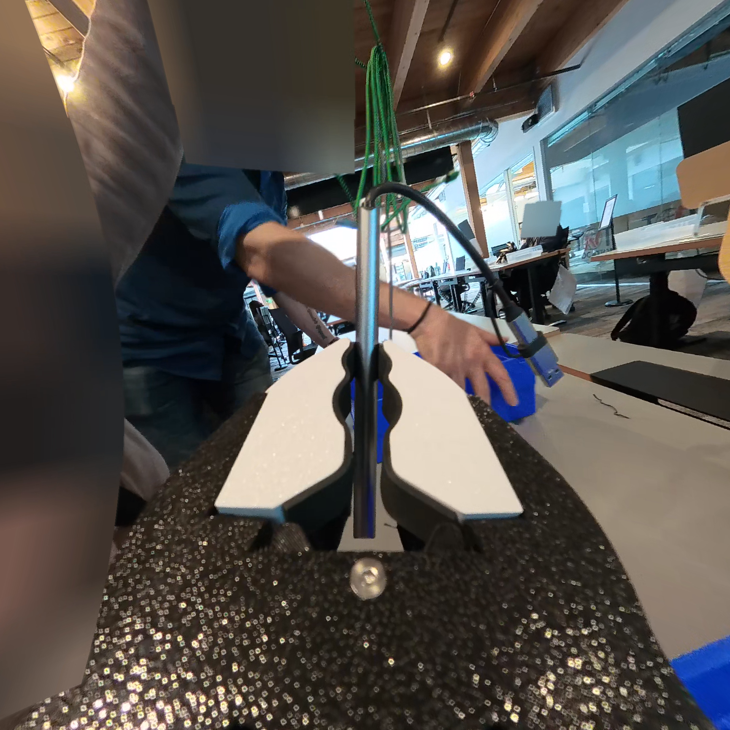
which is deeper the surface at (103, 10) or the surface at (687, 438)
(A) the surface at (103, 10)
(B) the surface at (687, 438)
B
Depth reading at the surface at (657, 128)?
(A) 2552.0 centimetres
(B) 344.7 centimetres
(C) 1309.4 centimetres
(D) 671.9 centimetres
B
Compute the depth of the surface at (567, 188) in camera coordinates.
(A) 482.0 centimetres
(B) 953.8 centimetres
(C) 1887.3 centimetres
A
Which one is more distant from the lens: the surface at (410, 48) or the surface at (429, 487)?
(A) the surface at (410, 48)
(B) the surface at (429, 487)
A
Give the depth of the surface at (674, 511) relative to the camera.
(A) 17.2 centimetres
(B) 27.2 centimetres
B
